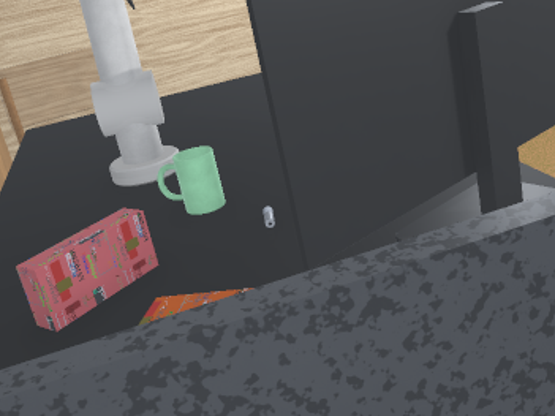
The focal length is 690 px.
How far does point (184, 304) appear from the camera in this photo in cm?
82.2

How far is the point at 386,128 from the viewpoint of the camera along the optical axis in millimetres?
730

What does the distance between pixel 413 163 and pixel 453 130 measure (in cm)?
7.5

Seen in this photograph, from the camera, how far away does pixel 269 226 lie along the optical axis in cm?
102.2

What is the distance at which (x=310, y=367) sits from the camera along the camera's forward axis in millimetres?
281

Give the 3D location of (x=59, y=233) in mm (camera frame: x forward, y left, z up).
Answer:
(1188, 362, -40)

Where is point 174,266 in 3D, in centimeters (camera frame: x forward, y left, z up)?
(97.2, 14.0, -7.9)

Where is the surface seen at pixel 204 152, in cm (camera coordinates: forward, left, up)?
(115.3, 12.0, 9.2)

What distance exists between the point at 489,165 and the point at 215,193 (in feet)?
1.556

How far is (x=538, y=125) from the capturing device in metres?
0.907

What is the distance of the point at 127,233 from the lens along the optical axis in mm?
939

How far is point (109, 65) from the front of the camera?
1.295 meters

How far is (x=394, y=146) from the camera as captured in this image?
0.742 metres

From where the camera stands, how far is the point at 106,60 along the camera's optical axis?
129.5 cm
